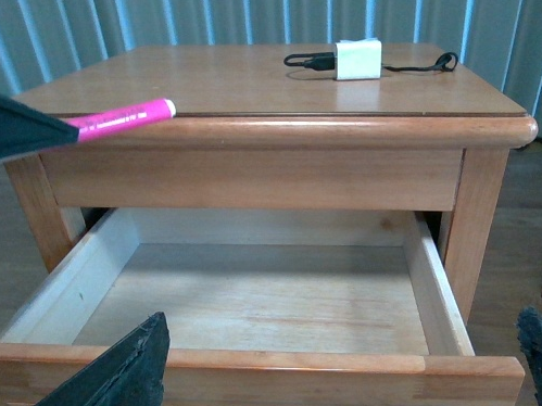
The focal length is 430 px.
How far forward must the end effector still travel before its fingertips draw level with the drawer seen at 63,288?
9.2 in.
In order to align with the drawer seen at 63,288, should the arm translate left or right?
Left.
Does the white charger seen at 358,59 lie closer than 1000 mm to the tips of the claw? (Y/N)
Y.
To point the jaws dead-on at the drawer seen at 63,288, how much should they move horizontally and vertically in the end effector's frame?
8.9 in left; 6.9 in down.
